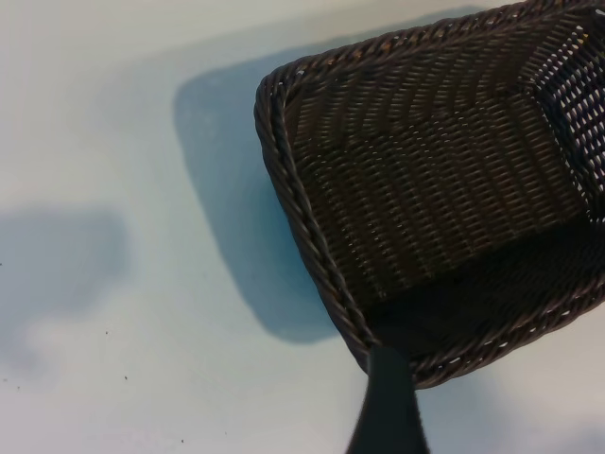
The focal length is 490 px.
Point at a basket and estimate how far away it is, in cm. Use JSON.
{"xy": [433, 153], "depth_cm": 40.4}
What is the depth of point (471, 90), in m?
0.41
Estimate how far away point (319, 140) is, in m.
0.37
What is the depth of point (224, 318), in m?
0.34
